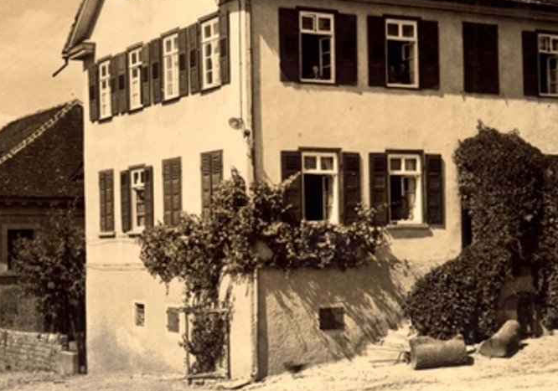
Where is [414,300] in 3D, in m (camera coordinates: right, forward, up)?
(3.04, 25.20, -2.36)

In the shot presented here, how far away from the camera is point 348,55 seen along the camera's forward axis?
83.9 feet

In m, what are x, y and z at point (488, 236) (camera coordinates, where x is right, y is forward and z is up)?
(4.84, 25.96, -0.95)

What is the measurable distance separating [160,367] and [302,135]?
7.42 meters

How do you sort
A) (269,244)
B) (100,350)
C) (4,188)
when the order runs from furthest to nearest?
(4,188) → (100,350) → (269,244)

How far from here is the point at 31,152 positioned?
39.0m

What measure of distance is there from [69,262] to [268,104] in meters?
11.8

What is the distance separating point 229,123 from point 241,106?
0.64 metres

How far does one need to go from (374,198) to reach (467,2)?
5475 mm

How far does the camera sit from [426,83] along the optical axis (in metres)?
26.6

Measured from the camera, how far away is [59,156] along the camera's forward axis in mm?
39279

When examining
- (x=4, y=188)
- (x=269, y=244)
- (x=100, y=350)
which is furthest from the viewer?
(x=4, y=188)

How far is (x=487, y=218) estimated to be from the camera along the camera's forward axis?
85.9 feet

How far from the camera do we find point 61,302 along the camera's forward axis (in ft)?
112

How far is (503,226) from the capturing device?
25733 millimetres

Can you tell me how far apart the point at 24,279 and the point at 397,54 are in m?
14.5

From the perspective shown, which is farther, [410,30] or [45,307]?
[45,307]

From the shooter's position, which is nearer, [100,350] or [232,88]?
[232,88]

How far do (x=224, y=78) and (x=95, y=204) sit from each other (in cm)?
856

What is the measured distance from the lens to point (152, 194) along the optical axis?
28649 mm

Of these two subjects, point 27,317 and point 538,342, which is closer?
point 538,342

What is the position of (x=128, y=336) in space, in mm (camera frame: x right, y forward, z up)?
(-4036, 29798, -3776)

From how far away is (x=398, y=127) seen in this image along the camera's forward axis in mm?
26171
